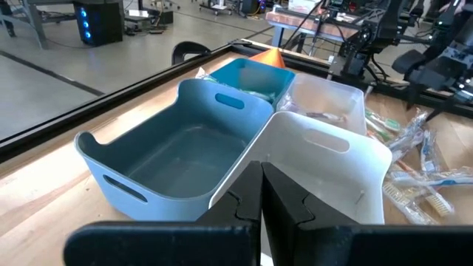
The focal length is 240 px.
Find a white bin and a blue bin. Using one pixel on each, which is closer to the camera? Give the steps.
White bin: pixel (315, 95), depth ≈ 49.2 cm
Blue bin: pixel (160, 168), depth ≈ 30.3 cm
Compare the depths: 30.3 < 49.2
Answer: blue bin
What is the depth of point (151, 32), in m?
3.90
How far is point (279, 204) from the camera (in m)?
0.07
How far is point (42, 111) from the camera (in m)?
1.76
